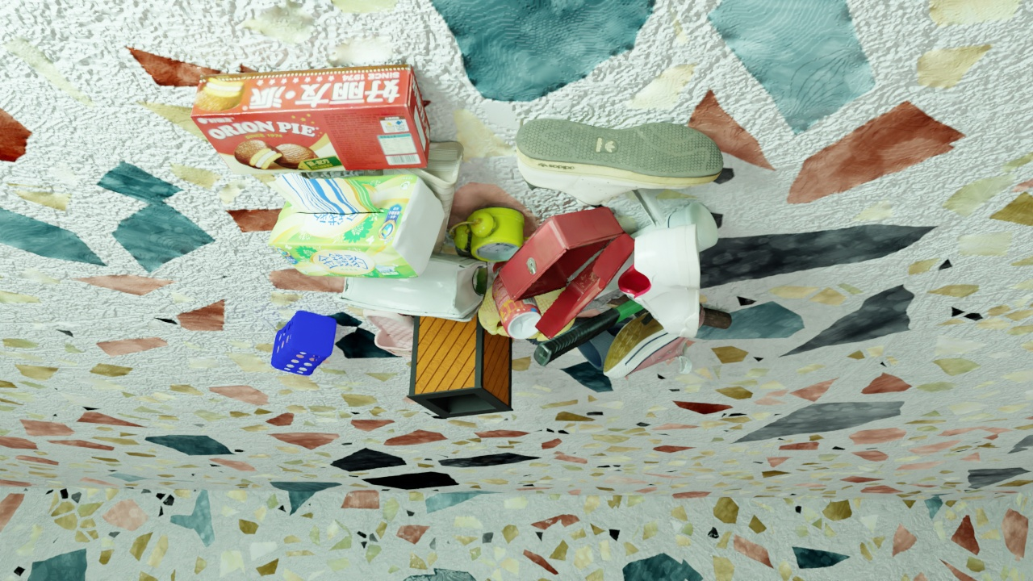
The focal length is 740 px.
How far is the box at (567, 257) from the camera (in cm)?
104.0
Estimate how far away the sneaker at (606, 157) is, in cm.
87.8
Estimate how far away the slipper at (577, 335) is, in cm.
138.8
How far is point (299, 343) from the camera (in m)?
1.347
